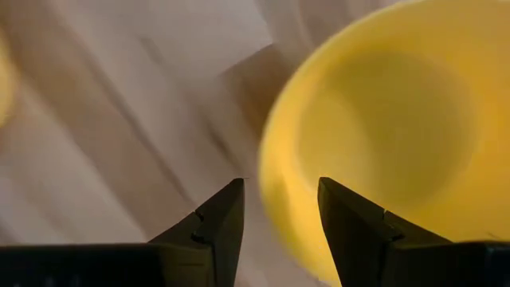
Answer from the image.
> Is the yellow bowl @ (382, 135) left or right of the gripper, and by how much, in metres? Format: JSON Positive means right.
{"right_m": 0.054}
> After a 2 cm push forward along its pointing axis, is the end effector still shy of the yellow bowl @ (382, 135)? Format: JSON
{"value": true}
